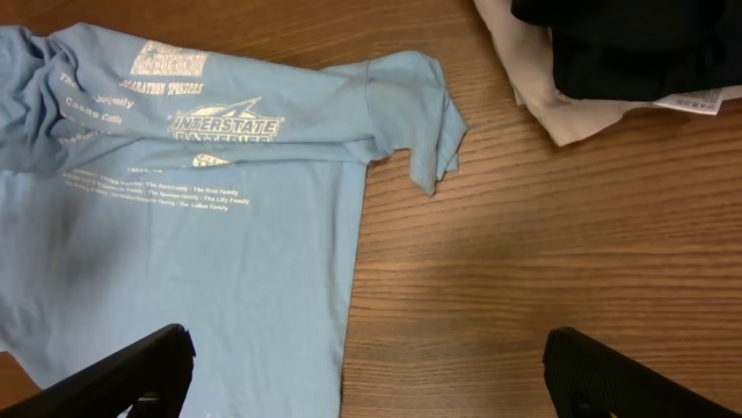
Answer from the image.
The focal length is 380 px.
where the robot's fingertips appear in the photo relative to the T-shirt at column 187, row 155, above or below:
below
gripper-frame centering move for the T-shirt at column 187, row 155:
left 19.7 cm, down 4.6 cm
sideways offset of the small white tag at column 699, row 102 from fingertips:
right 21.5 cm
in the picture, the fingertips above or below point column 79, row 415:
above
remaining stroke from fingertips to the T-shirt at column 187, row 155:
31.9 cm
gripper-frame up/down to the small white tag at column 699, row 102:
up 3.2 cm
